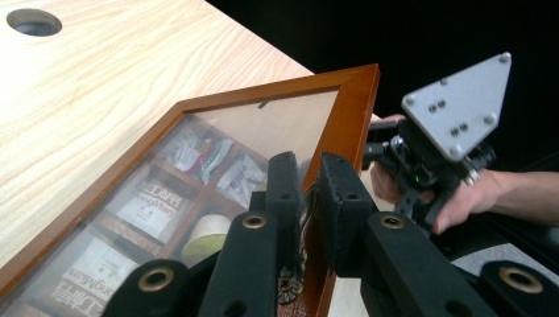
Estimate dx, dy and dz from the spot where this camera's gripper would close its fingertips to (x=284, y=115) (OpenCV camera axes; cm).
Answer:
(-0.6, -4.0, 10.2)

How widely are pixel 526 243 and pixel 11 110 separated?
0.63 m

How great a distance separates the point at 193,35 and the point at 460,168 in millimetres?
405

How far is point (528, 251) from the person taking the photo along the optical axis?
1.312 feet

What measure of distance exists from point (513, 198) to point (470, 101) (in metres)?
0.22

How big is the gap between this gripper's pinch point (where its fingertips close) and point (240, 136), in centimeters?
12.0

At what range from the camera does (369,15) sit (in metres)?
0.64

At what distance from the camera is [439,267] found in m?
0.06

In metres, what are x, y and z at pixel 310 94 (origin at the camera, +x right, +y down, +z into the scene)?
(0.024, -0.049, 0.220)

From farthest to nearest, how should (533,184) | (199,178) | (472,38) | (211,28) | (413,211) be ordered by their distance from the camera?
(472,38), (211,28), (533,184), (413,211), (199,178)

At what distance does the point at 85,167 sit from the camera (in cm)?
27.1

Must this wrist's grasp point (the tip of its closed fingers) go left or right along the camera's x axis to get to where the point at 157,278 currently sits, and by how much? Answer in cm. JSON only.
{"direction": "left", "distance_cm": 3.6}

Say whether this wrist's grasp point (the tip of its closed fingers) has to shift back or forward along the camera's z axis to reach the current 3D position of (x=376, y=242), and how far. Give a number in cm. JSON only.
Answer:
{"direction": "back", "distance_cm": 4.6}

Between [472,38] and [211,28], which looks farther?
[472,38]

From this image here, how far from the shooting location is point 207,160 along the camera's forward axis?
0.22 m

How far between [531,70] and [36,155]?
31.49 inches

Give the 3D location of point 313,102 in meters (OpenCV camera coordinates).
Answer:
(0.025, -0.042, 0.212)

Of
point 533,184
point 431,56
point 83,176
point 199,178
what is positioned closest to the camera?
point 199,178

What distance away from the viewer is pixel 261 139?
0.689 ft

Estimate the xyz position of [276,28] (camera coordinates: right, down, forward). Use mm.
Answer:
(-10, -347, 760)

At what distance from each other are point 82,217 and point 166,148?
0.271 feet

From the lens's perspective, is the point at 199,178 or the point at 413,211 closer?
the point at 199,178

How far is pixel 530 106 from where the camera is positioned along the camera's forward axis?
23.47 inches

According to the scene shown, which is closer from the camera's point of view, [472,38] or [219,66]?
[219,66]

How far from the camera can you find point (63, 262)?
18.8cm

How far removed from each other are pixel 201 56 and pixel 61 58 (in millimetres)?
171

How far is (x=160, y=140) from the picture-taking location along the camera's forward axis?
26.5 centimetres
